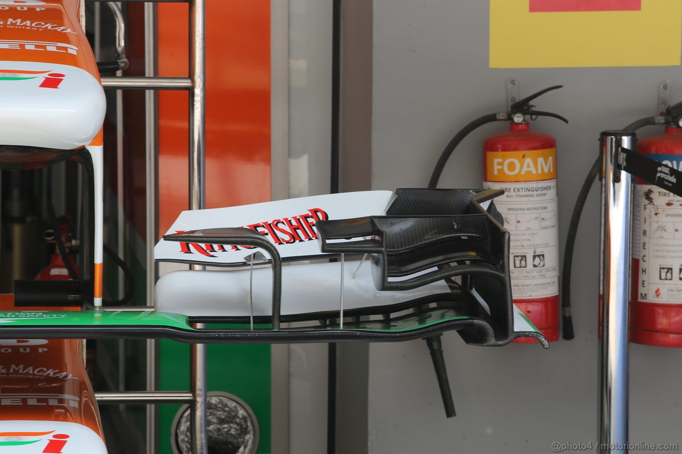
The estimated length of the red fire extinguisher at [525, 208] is 0.6m.
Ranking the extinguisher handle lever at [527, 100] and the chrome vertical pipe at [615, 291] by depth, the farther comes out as the extinguisher handle lever.
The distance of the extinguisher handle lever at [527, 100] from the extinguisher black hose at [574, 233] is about 0.3m.
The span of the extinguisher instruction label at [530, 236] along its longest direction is 0.3m.
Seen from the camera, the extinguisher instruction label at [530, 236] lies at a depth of 2.5m.
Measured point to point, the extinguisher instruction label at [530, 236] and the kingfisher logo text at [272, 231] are 0.9m apart.
